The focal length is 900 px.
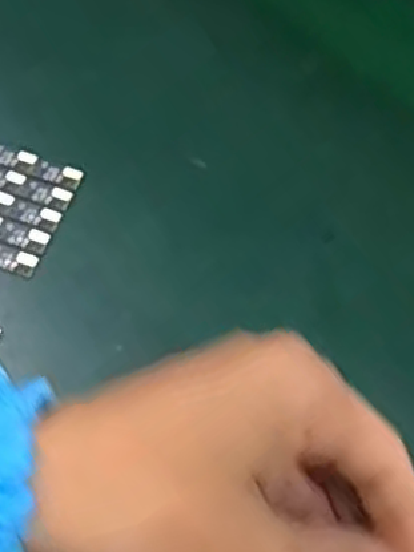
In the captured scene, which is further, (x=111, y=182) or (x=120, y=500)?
(x=111, y=182)

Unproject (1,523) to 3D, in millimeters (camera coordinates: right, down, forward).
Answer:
(-46, 55, 207)

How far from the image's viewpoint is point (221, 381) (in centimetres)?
23.4

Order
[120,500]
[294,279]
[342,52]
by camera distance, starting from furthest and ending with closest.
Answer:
[342,52] > [294,279] > [120,500]

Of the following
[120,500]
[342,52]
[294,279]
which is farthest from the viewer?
[342,52]

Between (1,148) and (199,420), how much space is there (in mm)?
171

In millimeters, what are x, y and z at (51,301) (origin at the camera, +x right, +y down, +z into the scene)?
(-58, 9, 333)

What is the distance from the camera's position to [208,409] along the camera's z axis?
23.0 centimetres

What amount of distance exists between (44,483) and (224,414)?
47 millimetres

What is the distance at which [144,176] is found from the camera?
355 mm

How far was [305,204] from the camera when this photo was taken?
35.8cm

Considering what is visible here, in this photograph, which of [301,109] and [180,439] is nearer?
[180,439]

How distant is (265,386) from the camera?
23.4 centimetres

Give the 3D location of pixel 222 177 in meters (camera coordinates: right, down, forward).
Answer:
(0.006, -0.040, 0.357)

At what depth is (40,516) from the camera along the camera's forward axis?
211mm

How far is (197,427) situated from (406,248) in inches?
6.21

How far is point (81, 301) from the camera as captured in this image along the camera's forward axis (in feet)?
1.099

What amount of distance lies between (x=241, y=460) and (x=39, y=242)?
14.4 centimetres

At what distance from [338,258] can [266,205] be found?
3.5cm

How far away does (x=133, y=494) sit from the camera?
21.9 centimetres

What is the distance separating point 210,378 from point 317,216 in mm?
138

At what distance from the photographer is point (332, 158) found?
367mm

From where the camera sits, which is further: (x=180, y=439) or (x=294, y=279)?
(x=294, y=279)
